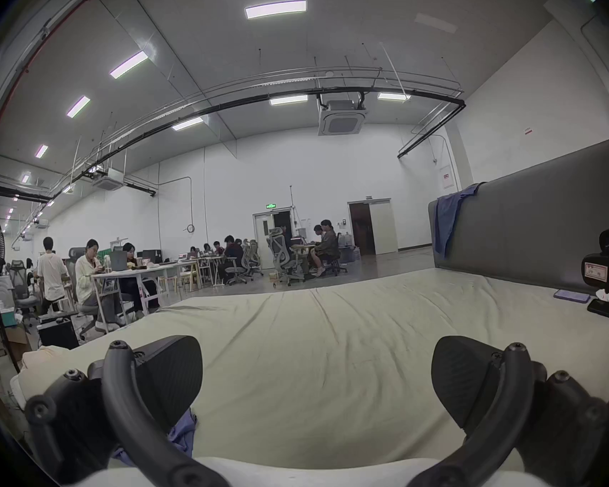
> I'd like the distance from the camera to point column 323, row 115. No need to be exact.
approx. 3.6 metres
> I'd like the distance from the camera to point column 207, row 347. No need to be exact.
approx. 0.6 metres
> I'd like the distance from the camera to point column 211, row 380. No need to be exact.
approx. 0.4 metres
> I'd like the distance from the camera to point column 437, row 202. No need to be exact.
approx. 1.2 metres
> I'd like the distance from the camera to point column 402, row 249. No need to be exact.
approx. 7.3 metres
